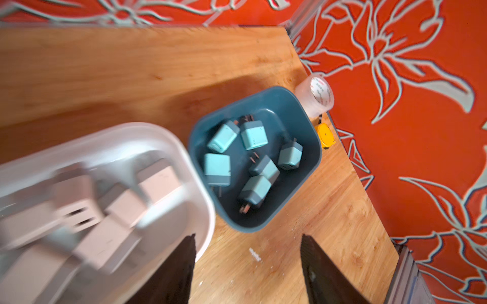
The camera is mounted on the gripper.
On which side, left or right, of the fingers is the light blue plug at 227,133? Format: JSON
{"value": "left"}

how much further forward from fingertips to the light blue plug at 227,133
[centimetres] Format: JSON
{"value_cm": 18.7}

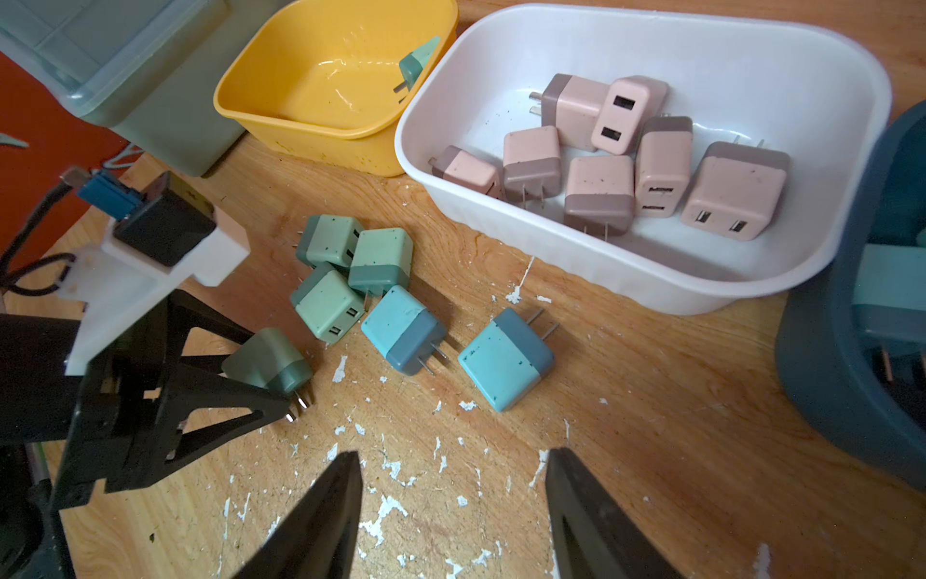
On which side, left or right, of the fingers is the white bin at 786,85? Format: JSON
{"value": "right"}

how much further forward from fingertips to the dusty pink plug at 458,167
[centimetres] Format: JSON
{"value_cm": 18.0}

